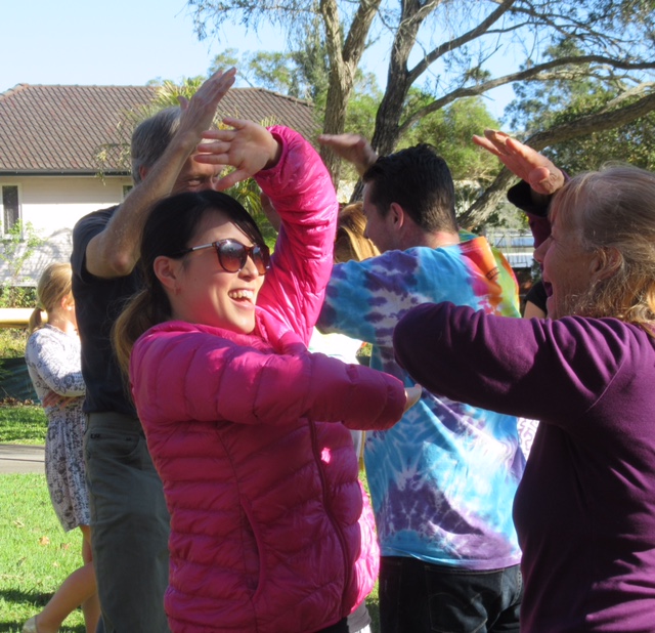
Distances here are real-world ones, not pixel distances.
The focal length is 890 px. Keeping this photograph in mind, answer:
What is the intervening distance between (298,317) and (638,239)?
962 mm

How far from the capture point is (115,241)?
2764 mm

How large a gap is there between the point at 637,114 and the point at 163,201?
10.5 m

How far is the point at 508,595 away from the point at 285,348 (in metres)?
1.07

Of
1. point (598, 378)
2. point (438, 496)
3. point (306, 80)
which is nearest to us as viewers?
point (598, 378)

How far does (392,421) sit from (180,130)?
45.2 inches

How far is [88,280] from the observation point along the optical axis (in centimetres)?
298

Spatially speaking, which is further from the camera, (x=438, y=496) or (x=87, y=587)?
(x=87, y=587)

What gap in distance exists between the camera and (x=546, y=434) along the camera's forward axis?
73.0 inches

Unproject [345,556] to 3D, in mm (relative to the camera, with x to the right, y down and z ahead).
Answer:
(40, 540, 2010)

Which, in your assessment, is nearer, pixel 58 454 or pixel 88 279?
pixel 88 279

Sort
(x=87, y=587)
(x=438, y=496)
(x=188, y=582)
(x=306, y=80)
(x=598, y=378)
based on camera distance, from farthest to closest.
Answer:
(x=306, y=80) > (x=87, y=587) > (x=438, y=496) > (x=188, y=582) > (x=598, y=378)

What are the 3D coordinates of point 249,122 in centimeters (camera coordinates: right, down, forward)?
(-19, -46, 213)

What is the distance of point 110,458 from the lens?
10.1ft

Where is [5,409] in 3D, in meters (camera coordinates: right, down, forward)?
(-5.69, 1.64, 15.78)

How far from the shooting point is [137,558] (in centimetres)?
299

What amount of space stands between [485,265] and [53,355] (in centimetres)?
295

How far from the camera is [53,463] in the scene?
4.77 meters

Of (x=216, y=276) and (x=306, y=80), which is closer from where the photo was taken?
(x=216, y=276)

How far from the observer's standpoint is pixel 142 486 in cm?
307

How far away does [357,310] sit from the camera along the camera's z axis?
2.57 metres

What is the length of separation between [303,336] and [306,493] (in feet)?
1.92

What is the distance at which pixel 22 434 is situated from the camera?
41.9 feet
